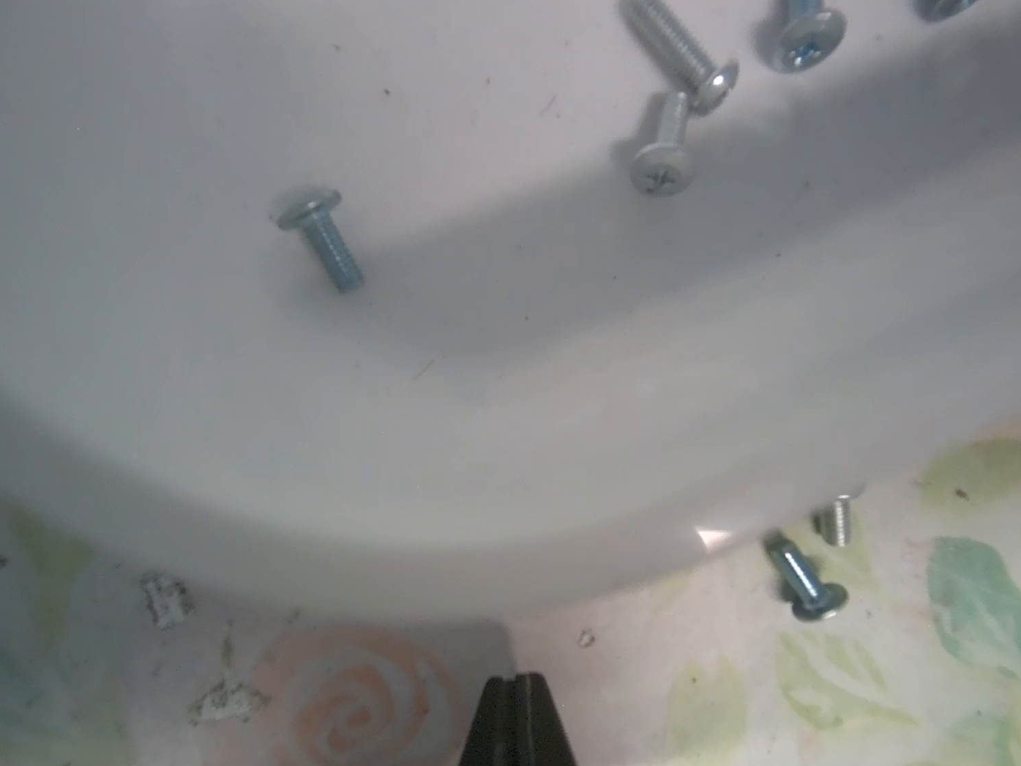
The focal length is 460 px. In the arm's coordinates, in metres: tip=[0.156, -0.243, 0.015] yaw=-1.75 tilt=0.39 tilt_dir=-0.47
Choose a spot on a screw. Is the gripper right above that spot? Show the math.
Screw: pixel (656, 24)
Where the gripper would land: (513, 659)
Offset right in the picture ≈ 0.028 m
Offset up in the picture ≈ 0.123 m
Picture right, in the arm's axes = (cos(yaw), sin(yaw)) = (cos(-1.75), sin(-1.75)) = (-0.178, -0.984)
Picture up, in the arm's axes = (-sin(yaw), cos(yaw)) = (0.984, -0.178)
Move = offset right · picture right + offset up · picture up = 0.028 · (-0.178, -0.984) + 0.123 · (0.984, -0.178) = (0.116, -0.049) m
New position = tip + move = (0.156, -0.243) + (0.116, -0.049) = (0.272, -0.292) m
Distance to move = √(0.116² + (-0.049)²) = 0.126 m
Lined up (within 0.02 m)? 0.126 ≥ 0.02, so no
